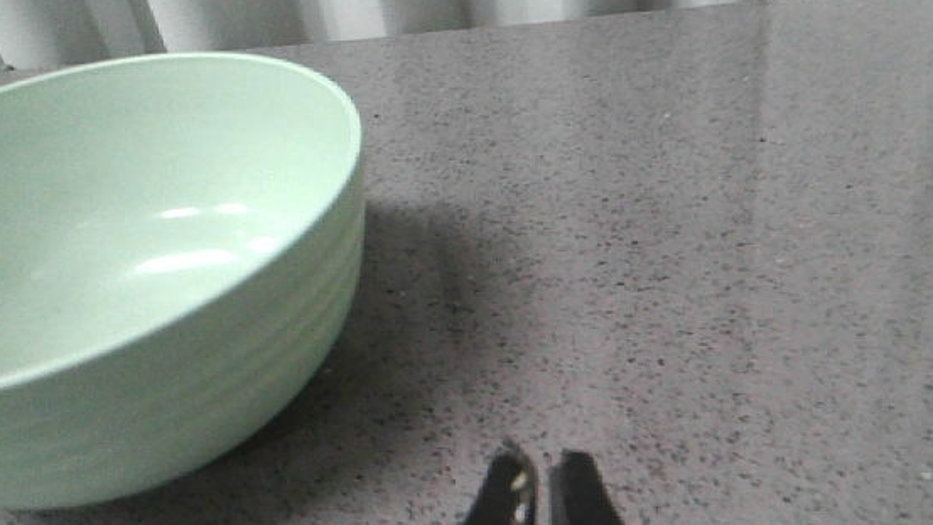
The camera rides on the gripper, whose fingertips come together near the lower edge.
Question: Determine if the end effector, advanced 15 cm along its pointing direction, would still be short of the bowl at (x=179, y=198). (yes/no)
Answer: Yes

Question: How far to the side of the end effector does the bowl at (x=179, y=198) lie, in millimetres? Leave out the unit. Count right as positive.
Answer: -151

